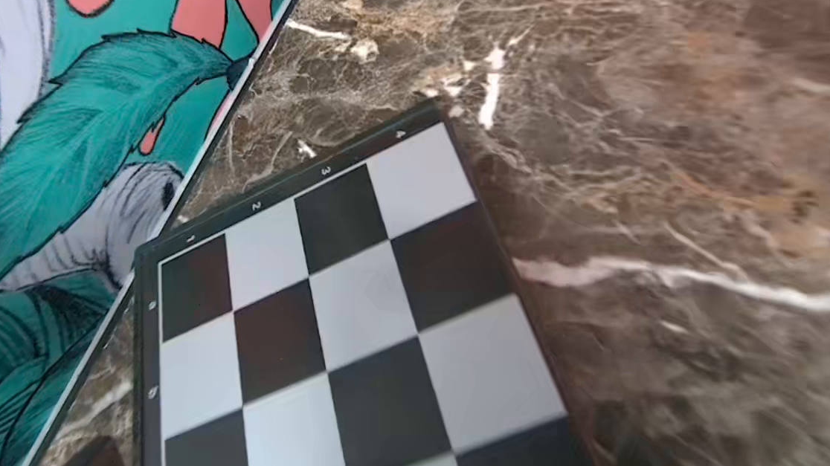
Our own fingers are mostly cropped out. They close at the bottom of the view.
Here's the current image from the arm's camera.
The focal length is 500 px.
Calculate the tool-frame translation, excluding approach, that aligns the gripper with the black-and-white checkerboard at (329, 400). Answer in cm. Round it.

1 cm to the left / 4 cm down

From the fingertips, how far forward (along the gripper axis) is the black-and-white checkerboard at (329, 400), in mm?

47 mm

